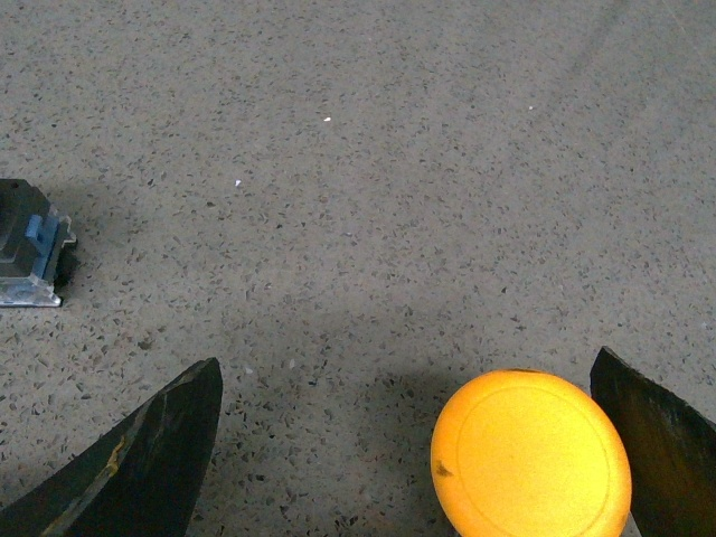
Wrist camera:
In 3D, how far are the fingertips from the yellow cap near [531, 453]? Use mm. Reply in plain English. The gap between the jaw tips and the yellow cap near [531, 453] is about 34 mm.
